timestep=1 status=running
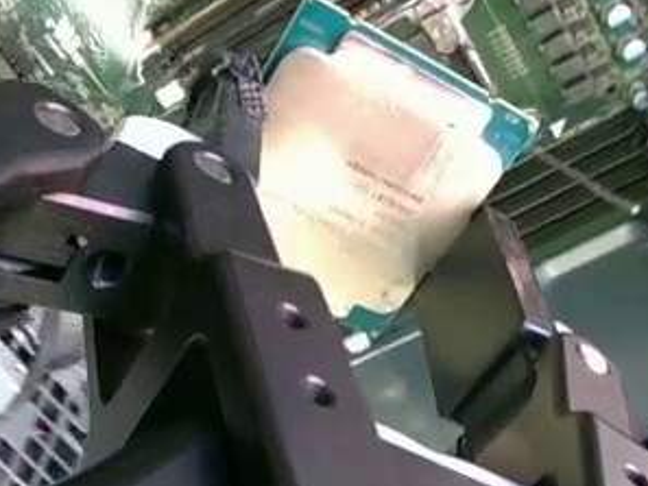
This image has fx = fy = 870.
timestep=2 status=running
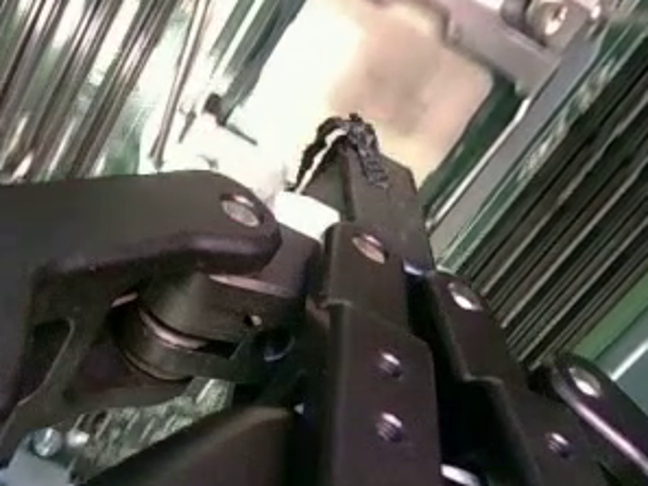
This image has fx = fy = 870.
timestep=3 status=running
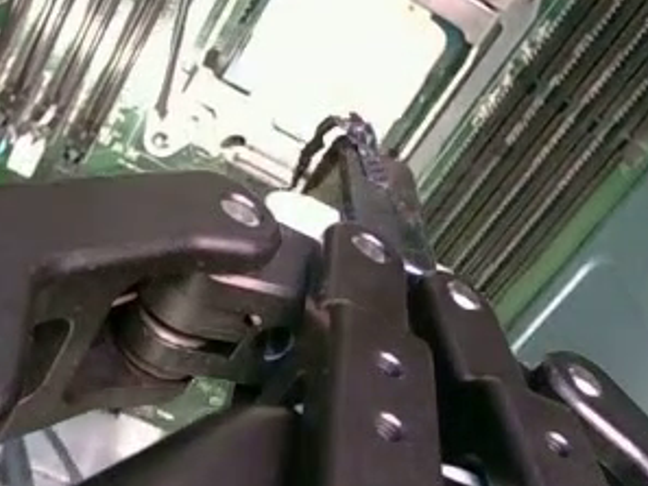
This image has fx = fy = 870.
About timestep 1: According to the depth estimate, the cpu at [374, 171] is 6.0 inches from the camera.
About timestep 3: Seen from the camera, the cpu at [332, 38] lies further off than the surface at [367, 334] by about 4.6 inches.
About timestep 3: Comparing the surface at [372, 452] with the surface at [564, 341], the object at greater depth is the surface at [564, 341].
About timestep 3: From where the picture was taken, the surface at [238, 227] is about 4.4 inches away.
